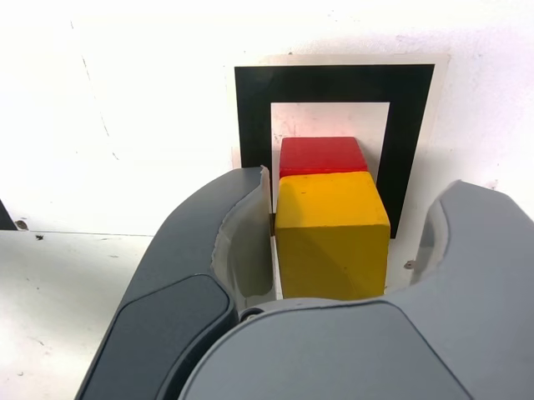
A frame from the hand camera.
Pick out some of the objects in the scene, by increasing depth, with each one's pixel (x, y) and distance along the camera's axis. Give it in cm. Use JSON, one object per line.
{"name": "yellow block", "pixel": [332, 230], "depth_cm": 11.7}
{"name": "red block", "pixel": [318, 155], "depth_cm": 15.9}

